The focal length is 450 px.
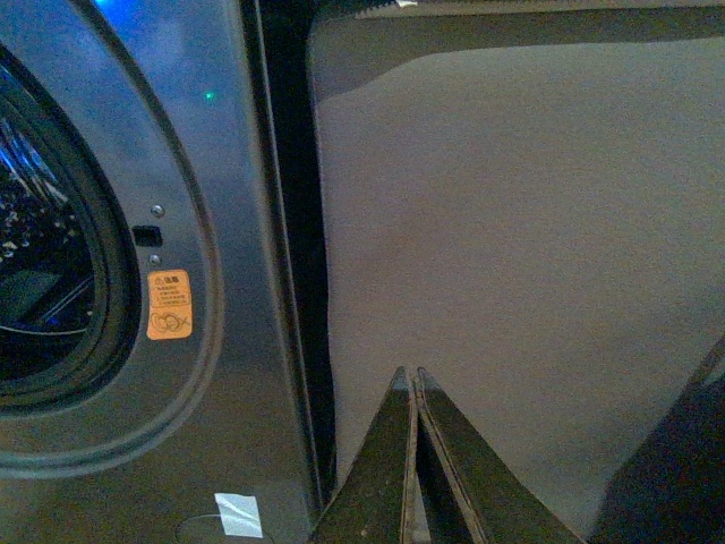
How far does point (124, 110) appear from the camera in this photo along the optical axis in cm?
24.9

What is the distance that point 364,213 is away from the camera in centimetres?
29.1

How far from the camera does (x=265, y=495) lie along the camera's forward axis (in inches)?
16.22

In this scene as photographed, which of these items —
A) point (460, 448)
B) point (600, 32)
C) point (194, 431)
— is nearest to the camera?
point (460, 448)

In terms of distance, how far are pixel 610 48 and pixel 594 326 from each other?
0.182m

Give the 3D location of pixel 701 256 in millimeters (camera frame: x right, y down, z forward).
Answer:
(219, -13, 289)

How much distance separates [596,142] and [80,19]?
284 millimetres

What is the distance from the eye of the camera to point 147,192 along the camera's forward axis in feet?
0.897

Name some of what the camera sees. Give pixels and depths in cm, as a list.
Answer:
- plain tan panel [521, 262]: 29.8 cm

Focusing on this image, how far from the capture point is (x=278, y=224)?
290 millimetres

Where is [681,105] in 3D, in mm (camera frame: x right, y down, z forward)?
(175, -95, 246)

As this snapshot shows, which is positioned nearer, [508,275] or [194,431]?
[508,275]

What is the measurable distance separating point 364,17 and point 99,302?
0.851 feet

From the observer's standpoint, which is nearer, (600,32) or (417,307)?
(600,32)

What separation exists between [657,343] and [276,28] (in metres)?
0.330

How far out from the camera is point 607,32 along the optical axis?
0.756 ft

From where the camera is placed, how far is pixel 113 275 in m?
0.306

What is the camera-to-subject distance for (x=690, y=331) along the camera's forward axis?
31.7 cm
